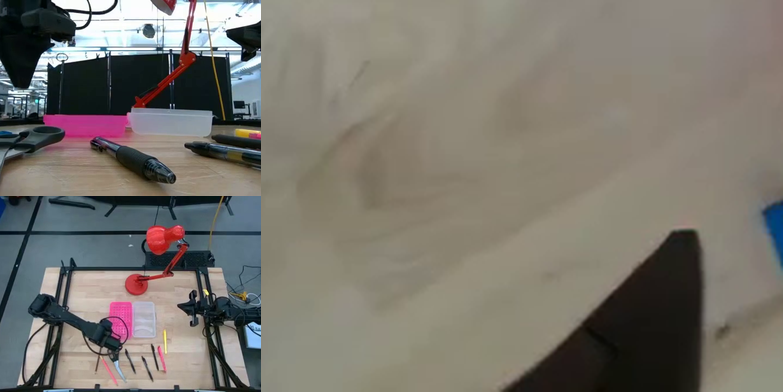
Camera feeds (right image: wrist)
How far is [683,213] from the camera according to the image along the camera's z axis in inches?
7.56

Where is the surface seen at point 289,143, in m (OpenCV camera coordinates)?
(-0.064, -0.016, 0.229)

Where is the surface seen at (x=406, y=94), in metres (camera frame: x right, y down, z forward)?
(-0.030, -0.028, 0.211)

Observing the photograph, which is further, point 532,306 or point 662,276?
point 532,306

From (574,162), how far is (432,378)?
8.2cm

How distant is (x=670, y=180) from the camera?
0.191 metres

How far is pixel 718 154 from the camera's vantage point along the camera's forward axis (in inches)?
7.25

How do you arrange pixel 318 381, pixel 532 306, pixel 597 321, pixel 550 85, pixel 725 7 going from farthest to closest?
1. pixel 318 381
2. pixel 532 306
3. pixel 550 85
4. pixel 725 7
5. pixel 597 321

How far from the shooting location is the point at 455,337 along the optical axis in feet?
0.750

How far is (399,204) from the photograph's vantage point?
22.2cm

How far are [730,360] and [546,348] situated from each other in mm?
52

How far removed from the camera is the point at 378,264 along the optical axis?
0.756 ft

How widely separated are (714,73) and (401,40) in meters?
0.083

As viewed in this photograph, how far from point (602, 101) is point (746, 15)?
0.043 m

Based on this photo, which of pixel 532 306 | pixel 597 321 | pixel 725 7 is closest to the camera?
pixel 597 321

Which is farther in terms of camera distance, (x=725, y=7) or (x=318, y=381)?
(x=318, y=381)

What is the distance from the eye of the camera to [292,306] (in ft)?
0.808

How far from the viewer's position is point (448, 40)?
20.2 centimetres

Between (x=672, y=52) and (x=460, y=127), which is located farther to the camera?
(x=460, y=127)

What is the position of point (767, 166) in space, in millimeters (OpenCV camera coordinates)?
(61, -7, 180)

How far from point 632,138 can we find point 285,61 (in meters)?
0.100

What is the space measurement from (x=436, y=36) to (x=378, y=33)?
0.017 meters

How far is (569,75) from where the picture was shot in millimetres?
192
